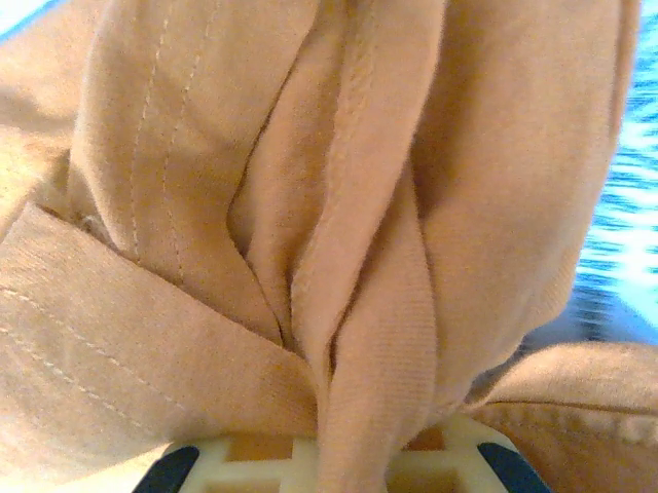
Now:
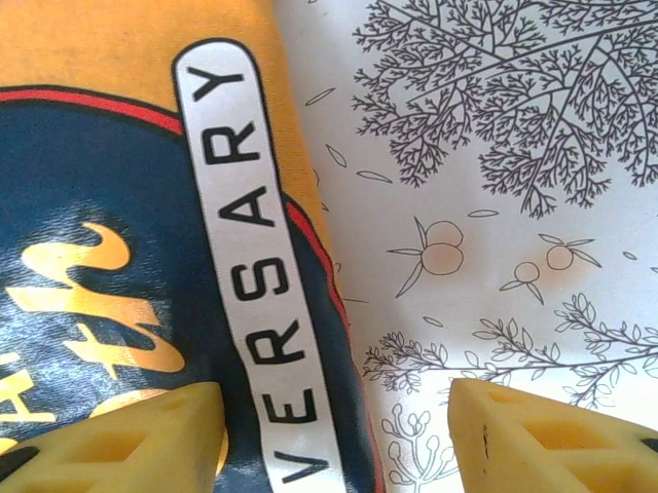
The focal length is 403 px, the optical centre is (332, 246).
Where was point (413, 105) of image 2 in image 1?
out of view
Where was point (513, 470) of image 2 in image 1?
on the gripper
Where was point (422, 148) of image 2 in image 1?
out of view
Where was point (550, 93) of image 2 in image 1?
out of view
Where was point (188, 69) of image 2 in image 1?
out of view
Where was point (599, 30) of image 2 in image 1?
out of view
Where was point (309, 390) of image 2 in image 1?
out of view
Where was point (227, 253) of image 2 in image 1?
out of view
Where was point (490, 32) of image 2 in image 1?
out of view
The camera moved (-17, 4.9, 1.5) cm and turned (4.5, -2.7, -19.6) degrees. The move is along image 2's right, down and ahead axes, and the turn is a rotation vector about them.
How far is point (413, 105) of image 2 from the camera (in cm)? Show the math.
In image 1: out of view, so can't triangulate
Depth by eye ≈ 10.7 cm
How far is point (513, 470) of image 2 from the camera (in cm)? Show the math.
In image 1: it moves with the camera, so can't triangulate
Depth by eye ≈ 6.4 cm
